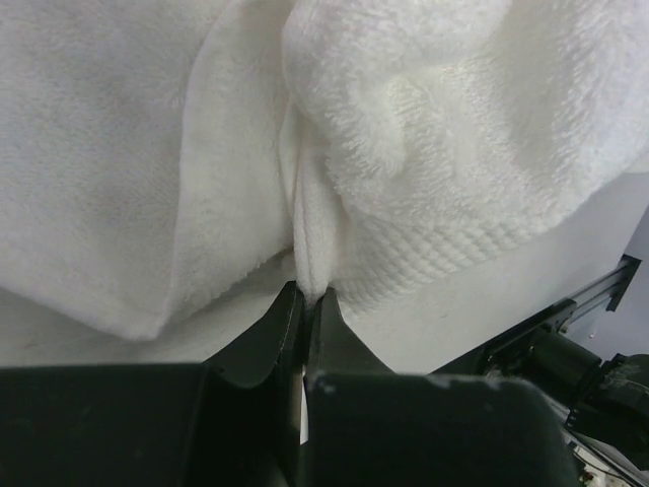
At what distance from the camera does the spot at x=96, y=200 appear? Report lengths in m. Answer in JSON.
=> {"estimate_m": 0.106}
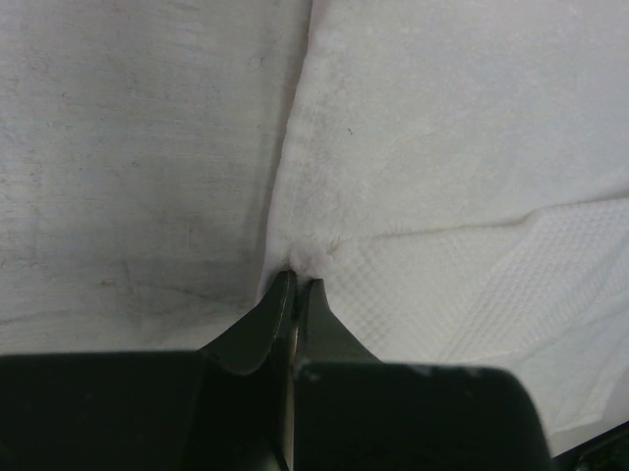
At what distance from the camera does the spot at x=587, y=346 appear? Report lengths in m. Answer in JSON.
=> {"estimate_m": 0.326}
